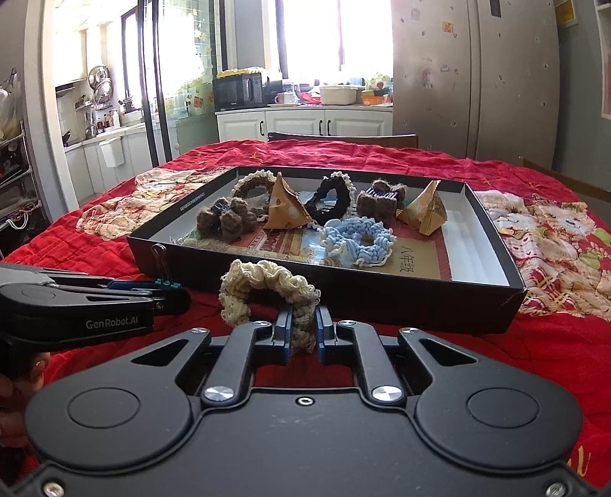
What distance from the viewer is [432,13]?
0.914 metres

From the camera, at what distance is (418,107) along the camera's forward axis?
3.960 ft

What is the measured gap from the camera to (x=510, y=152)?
110.7cm

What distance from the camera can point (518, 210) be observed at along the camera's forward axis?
330 millimetres

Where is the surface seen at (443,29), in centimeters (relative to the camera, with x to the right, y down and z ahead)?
(66.0, -103.4, 94.2)

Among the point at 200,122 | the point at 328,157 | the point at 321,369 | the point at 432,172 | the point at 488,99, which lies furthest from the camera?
the point at 200,122

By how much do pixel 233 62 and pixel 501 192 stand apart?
98.27 inches

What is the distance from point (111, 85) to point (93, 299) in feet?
13.934

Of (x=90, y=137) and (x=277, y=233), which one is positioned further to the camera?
(x=90, y=137)

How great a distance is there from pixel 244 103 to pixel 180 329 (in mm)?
2109

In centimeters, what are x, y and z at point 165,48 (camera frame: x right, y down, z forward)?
(-102.0, -144.6, 152.1)

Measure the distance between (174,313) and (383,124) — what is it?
1.769 metres

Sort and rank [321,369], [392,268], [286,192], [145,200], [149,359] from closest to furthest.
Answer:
[149,359], [321,369], [392,268], [286,192], [145,200]

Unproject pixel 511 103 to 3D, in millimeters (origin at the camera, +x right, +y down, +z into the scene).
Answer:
(1007, -698, 990)

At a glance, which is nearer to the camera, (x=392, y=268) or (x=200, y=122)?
(x=392, y=268)

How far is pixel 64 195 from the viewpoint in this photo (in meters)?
1.057

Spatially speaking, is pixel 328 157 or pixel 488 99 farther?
pixel 488 99

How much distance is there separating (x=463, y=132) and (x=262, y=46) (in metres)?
1.794

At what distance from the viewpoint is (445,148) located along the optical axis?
125.0cm

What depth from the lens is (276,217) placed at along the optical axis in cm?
28.0

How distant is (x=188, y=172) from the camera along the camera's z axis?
1.734 feet

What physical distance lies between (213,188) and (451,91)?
1.301 metres

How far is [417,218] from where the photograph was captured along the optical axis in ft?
0.884
